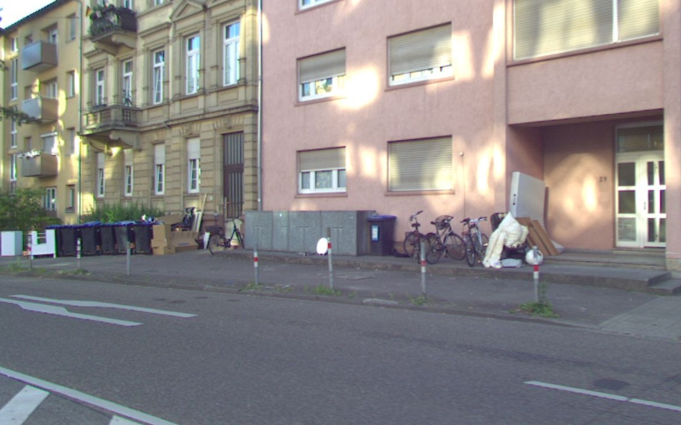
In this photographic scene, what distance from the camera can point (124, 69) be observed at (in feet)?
93.0

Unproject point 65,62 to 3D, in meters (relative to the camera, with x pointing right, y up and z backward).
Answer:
(-13.69, 7.31, -31.63)

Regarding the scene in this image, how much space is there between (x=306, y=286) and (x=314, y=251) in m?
5.11

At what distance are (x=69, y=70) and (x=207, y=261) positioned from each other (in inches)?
671

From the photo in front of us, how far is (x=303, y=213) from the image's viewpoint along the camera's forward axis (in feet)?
64.1

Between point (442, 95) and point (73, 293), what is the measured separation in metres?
9.81

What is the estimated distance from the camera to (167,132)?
25226 mm

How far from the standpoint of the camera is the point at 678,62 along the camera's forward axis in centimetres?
1189

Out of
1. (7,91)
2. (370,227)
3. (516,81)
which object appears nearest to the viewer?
(516,81)

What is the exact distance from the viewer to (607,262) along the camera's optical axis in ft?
42.3

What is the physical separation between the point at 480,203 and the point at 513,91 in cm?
275

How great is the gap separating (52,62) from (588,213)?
91.0 ft

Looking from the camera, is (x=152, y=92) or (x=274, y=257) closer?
(x=274, y=257)

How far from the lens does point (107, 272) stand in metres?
16.9

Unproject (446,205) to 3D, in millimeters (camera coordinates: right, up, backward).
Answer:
(2720, 179, -16117)

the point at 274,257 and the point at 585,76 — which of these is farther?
the point at 274,257

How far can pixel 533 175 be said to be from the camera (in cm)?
1542

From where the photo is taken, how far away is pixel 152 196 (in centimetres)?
2638

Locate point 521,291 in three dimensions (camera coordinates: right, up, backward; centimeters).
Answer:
(340, -144, -1179)

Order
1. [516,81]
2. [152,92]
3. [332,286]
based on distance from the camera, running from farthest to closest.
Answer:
1. [152,92]
2. [516,81]
3. [332,286]

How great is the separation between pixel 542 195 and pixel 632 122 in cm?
261

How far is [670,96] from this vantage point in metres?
12.0

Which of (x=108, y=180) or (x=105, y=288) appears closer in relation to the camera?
(x=105, y=288)
